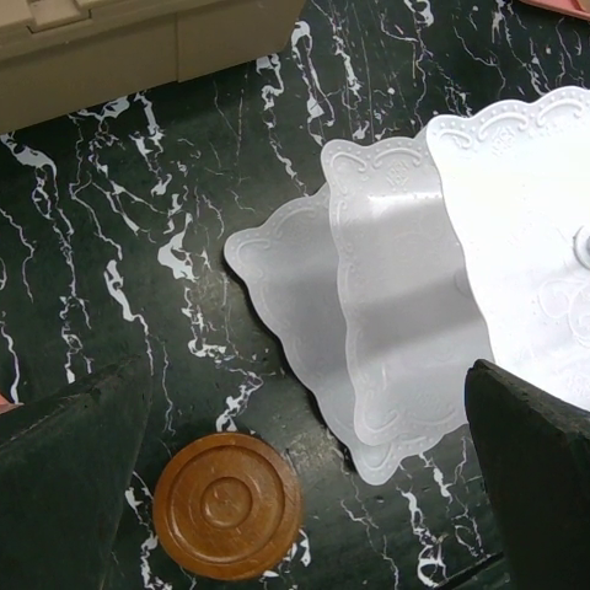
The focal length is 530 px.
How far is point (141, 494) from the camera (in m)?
0.43
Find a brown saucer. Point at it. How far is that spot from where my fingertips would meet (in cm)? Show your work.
Where the fingertips would meet: at (305, 363), depth ~ 14.9 cm
Brown saucer: at (226, 497), depth ~ 41.2 cm
Forward = object depth - fingertip depth = 41.2 - 14.9 = 26.3 cm
Right of the fingertips ~ -6.5 cm
Down from the fingertips ~ 13.5 cm
Distance = sqrt(forward**2 + right**2 + down**2) = sqrt(26.3**2 + (-6.5)**2 + 13.5**2) = 30.3 cm
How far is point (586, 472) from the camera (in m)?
0.08
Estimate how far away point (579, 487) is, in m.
0.09
